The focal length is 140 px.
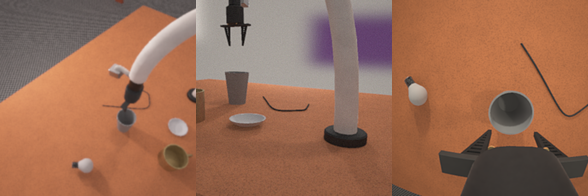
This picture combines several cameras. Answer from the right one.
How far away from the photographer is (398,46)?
0.35 metres

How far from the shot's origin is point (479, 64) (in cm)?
33.6

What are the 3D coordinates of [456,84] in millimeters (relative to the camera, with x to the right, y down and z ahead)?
(-90, -37, 350)

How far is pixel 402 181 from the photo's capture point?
44.5 centimetres

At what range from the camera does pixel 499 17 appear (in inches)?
12.23

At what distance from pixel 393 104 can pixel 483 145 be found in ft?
1.37

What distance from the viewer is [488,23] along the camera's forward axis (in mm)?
316

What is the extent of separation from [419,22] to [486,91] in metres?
0.29

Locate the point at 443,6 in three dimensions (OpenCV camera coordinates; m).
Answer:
(-0.141, -0.262, 0.316)

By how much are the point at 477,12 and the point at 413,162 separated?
0.53 metres

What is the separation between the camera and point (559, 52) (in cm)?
31.2

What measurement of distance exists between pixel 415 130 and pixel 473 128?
20.0 centimetres

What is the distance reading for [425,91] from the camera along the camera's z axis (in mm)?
335

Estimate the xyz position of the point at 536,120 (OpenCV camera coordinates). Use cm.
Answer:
(12.4, 6.0, 34.7)

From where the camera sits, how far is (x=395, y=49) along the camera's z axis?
0.35m

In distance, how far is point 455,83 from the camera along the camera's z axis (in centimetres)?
34.9
